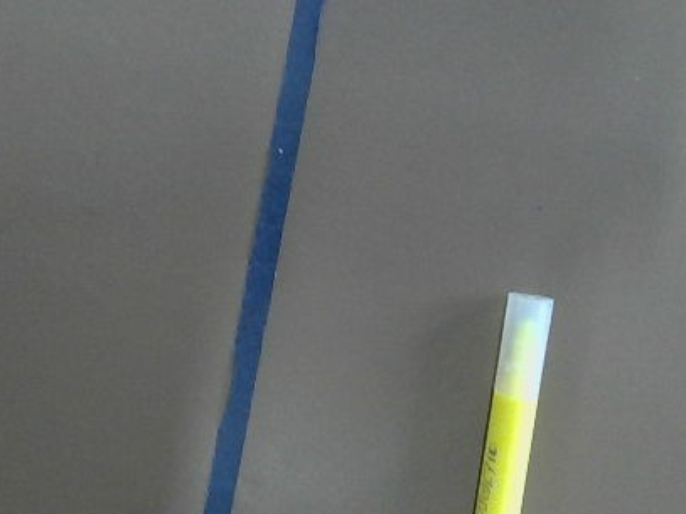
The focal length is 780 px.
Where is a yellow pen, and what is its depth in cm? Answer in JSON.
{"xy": [525, 332], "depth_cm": 27.2}
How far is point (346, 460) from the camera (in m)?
0.285
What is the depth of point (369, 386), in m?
0.282
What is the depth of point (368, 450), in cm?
28.5
